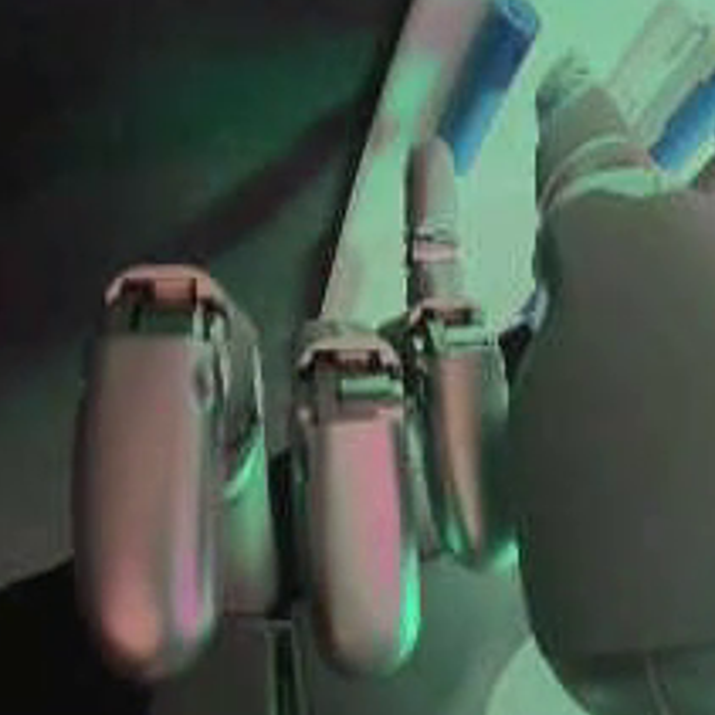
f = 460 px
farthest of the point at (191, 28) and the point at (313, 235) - The point at (313, 235).
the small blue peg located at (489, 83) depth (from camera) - 0.11 m.
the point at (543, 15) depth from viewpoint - 0.11 m.
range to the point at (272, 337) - 0.22 m.
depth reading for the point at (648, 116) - 0.16 m.
